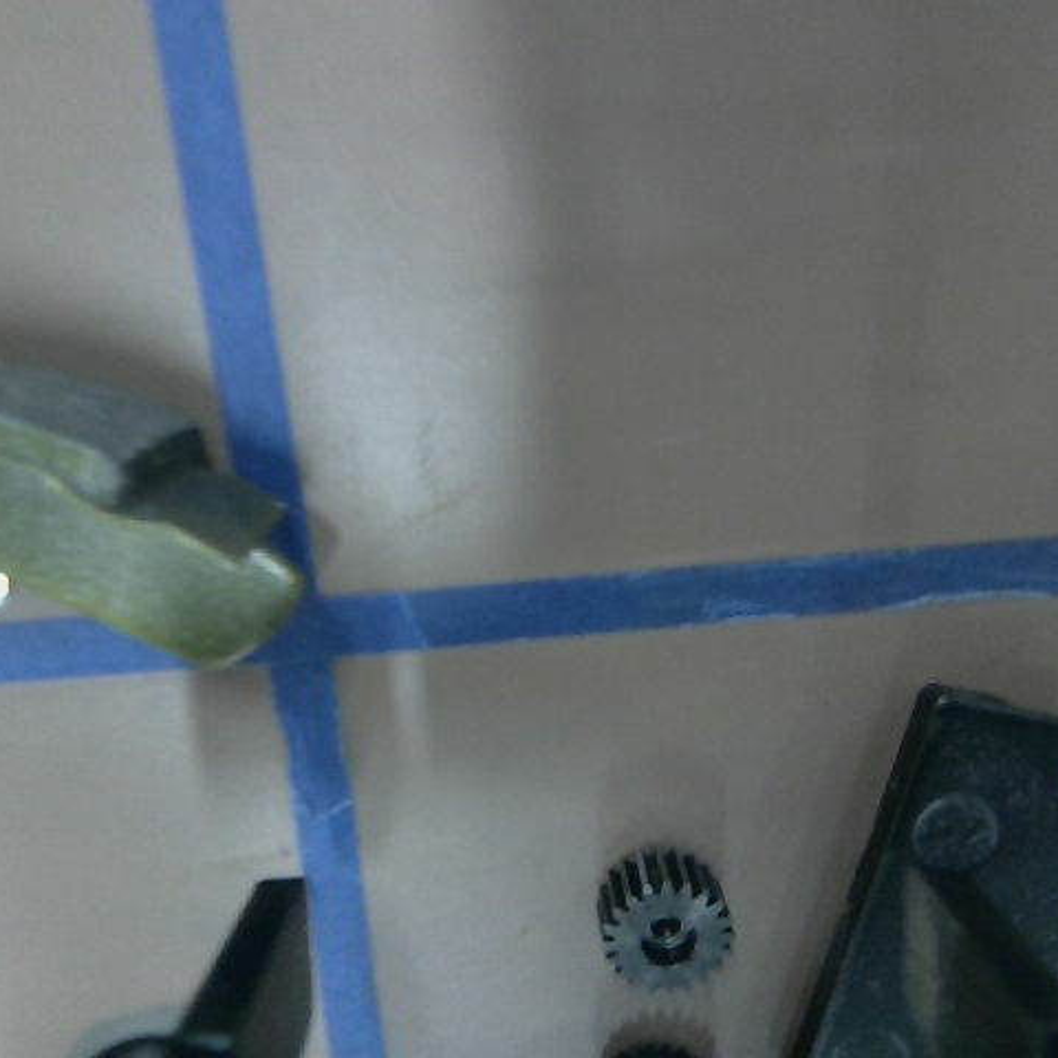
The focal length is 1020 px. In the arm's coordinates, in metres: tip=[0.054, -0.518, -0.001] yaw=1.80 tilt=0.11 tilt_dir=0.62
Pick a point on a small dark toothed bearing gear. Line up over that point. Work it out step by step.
Small dark toothed bearing gear: pixel (666, 931)
Going straight down, the gripper lands at: (594, 853)
Offset right in the image ≈ 0.012 m
Offset up in the image ≈ -0.012 m
Image right, in the arm's axes = (cos(yaw), sin(yaw)) = (cos(1.80), sin(1.80)) = (-0.227, 0.974)
Image up, in the arm's axes = (-sin(yaw), cos(yaw)) = (-0.974, -0.227)
Move = offset right * image right + offset up * image up = 0.012 * (-0.227, 0.974) + (-0.012) * (-0.974, -0.227) = (0.009, 0.014) m
New position = tip + move = (0.054, -0.518) + (0.009, 0.014) = (0.063, -0.504) m
Length of the move = sqrt(0.009^2 + 0.014^2) = 0.017 m
Already lined up (within 0.02 m)? 0.017 < 0.02, so yes
